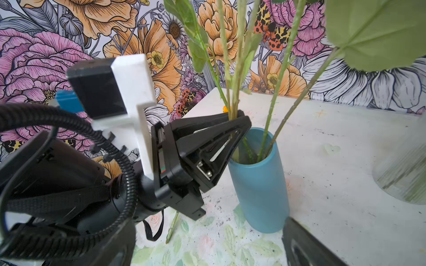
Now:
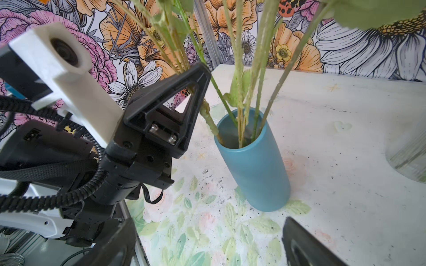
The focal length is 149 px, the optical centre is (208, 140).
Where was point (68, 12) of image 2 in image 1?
[74, 35]
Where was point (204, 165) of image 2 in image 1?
hidden
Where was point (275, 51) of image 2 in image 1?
[267, 79]
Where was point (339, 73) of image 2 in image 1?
[324, 100]
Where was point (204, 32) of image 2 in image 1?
hidden
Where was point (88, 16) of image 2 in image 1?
[93, 40]
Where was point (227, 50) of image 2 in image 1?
[222, 75]
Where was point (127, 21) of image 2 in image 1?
[130, 45]
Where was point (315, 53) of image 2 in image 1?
[302, 82]
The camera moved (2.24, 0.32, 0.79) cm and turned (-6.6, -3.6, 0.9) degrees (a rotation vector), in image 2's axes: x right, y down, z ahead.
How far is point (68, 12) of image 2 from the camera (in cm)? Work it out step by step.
Same point in image 1: (74, 35)
Lens distortion: small, but non-square pixels can throw off triangulation
Estimated depth ≈ 43.5 cm
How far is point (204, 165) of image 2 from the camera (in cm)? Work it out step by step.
Same point in image 1: hidden, so can't triangulate
Estimated depth ≈ 45.8 cm
